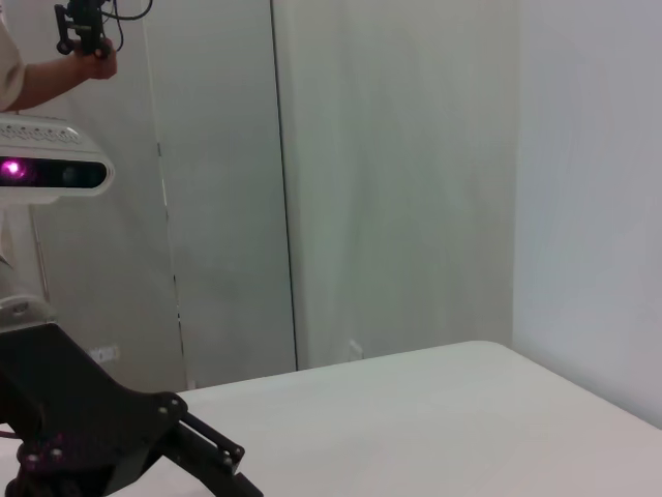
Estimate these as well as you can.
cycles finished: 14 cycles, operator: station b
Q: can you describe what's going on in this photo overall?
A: a bare white table with a rounded corner sits in front of pale grey panels and a light wall. on the left there's a black gripper and a white device with a dark strip and a glowing pink-purple light. above that, someone's arm reaches in, with the hand on a small black device that has a cable.
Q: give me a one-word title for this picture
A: robotics
Q: Would you say point <565, 477> lies more than 61 cm from where the camera is?
A: No
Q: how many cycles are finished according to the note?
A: 14 cycles
Q: Quick one: depth of the tall light panel @ <394, 176>?
A: 129.3 cm
Q: What's the camera depth reading for point <539, 195>?
A: 67.5 cm
